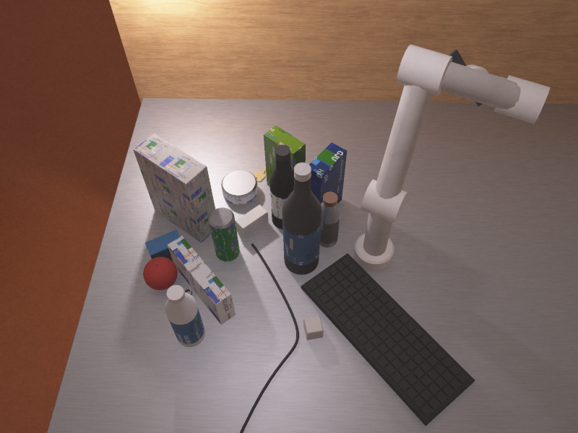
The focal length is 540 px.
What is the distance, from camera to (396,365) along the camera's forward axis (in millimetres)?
1022

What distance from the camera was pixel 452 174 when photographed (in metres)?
1.322

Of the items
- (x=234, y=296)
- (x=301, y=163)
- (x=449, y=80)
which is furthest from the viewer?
(x=234, y=296)

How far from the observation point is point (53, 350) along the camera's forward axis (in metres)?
1.819

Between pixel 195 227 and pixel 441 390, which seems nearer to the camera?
pixel 441 390

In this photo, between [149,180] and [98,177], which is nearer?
[149,180]

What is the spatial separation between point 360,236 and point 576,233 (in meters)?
0.492

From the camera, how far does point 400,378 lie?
3.304 feet

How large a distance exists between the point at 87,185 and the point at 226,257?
4.281 ft

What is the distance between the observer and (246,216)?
1.204 metres

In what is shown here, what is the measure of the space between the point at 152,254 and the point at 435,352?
0.603 metres

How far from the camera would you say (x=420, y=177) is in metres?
1.318

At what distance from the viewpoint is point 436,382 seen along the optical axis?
3.285ft

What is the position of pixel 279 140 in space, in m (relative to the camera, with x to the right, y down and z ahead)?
(-0.021, -0.164, 1.160)

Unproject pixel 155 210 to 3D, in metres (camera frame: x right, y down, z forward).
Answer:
(-0.312, -0.014, 1.264)

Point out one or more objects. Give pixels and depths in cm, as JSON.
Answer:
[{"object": "can", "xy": [239, 187], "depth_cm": 126.1}, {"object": "bottle", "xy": [329, 220], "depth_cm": 111.8}, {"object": "box", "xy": [329, 172], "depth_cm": 112.2}]

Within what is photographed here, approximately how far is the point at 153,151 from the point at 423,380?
690mm

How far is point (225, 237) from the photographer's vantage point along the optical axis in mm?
1104
